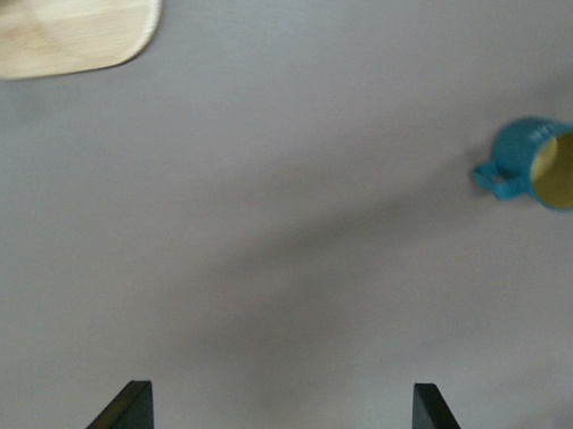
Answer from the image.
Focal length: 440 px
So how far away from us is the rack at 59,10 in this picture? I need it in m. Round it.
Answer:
roughly 0.44 m
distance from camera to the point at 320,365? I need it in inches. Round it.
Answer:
roughly 22 in
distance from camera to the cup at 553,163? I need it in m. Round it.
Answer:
roughly 0.45 m
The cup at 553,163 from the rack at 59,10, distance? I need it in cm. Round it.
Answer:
roughly 52 cm
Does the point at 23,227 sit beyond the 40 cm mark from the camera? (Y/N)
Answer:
Y
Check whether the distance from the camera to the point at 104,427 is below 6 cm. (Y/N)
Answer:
N
